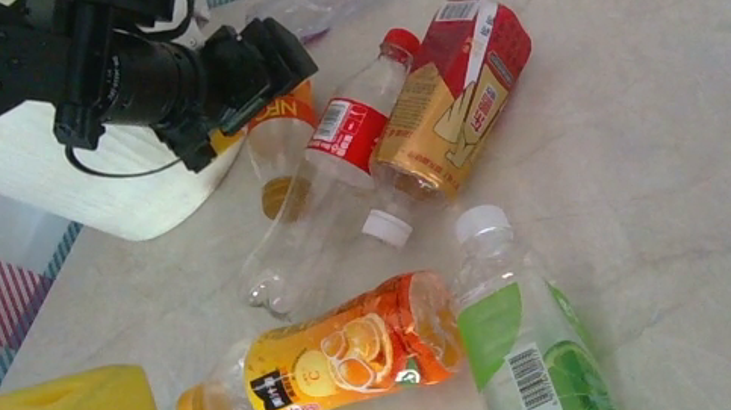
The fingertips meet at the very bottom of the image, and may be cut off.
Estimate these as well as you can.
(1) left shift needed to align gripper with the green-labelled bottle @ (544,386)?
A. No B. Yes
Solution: A. No
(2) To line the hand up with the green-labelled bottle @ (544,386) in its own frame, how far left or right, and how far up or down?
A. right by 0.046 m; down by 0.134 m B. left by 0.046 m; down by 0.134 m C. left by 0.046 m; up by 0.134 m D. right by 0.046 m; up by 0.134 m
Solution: A. right by 0.046 m; down by 0.134 m
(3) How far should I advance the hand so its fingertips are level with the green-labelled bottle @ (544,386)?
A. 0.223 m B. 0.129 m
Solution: B. 0.129 m
